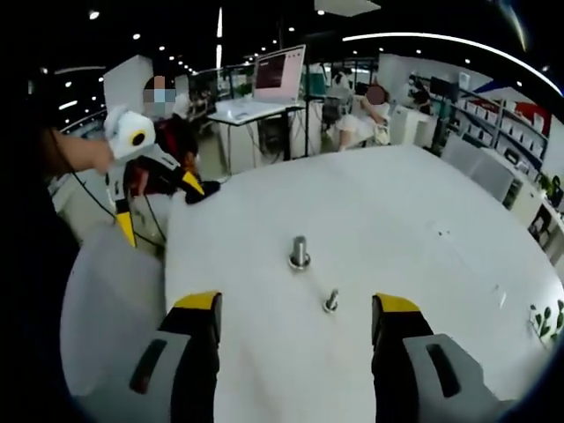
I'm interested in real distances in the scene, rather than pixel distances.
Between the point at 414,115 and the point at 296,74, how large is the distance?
3086 mm

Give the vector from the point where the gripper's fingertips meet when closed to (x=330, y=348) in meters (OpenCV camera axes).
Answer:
(0.053, 0.118, 0.075)

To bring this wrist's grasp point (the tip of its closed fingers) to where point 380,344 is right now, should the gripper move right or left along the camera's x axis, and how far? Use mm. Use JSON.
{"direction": "right", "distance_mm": 41}

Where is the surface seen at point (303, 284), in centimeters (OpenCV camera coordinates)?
(2.4, 11.0, 28.5)

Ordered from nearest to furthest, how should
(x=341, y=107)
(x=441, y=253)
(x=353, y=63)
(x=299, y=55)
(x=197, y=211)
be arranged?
(x=441, y=253), (x=197, y=211), (x=299, y=55), (x=341, y=107), (x=353, y=63)

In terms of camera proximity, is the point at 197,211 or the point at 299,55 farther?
the point at 299,55

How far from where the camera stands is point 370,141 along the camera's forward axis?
2043 mm

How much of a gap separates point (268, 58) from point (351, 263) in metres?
0.906

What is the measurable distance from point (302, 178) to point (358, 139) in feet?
5.887

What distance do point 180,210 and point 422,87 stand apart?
14.888ft

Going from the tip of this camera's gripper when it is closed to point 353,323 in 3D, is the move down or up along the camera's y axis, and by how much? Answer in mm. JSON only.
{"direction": "down", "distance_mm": 94}

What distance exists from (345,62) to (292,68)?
3711 mm

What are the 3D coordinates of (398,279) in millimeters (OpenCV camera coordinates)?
(191, 112, 271)

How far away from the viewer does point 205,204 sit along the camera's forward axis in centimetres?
46.1

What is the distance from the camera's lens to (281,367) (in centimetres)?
18.4

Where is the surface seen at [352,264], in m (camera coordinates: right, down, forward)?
(0.112, 0.086, 0.306)

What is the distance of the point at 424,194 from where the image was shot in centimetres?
46.4

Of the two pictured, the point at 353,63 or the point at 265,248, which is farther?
the point at 353,63

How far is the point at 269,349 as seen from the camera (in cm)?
20.5

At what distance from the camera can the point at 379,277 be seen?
28.1 centimetres

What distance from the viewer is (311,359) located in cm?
19.1

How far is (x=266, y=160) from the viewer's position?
2211 millimetres

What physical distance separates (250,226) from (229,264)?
0.103 m

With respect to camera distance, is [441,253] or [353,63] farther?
[353,63]

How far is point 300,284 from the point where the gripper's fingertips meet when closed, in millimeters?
167

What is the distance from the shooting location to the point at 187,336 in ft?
0.200

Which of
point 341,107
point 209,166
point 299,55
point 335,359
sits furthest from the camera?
point 341,107
